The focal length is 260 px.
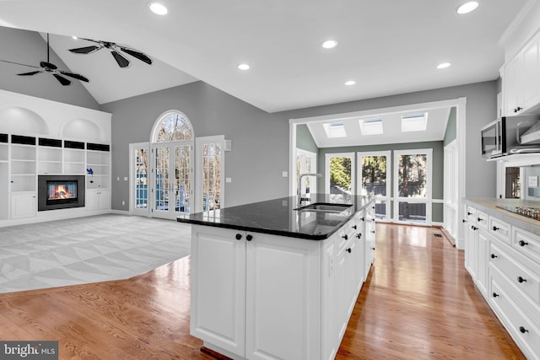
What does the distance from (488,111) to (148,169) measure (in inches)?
303

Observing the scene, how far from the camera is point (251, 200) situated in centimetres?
586

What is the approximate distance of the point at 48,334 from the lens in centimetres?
187

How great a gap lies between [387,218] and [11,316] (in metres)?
6.87

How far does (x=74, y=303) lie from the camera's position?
2316mm

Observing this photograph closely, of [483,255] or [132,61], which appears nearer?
[483,255]

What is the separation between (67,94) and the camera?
24.2 feet

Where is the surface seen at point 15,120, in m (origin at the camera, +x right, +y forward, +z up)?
(-6.33, 6.40, 1.49)

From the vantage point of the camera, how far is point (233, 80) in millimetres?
3859

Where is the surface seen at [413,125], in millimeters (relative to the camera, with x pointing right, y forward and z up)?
(3361, 6008, 1281)

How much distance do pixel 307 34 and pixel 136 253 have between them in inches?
147

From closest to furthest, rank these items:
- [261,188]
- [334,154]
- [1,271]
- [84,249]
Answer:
[1,271], [84,249], [261,188], [334,154]

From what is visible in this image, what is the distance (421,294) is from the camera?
2.55 m

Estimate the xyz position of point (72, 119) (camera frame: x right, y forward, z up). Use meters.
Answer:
(-5.51, 7.19, 1.70)

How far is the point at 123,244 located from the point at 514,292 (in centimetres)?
492

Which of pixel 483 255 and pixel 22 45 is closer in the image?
pixel 483 255

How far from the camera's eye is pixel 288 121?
538cm

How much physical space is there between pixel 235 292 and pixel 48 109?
7.93 m

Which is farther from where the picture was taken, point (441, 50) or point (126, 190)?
point (126, 190)

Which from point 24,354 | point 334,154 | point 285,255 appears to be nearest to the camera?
point 285,255

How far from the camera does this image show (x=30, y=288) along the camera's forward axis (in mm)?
2613

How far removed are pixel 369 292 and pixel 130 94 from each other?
8021 millimetres

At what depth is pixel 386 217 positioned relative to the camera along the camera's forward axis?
666 centimetres
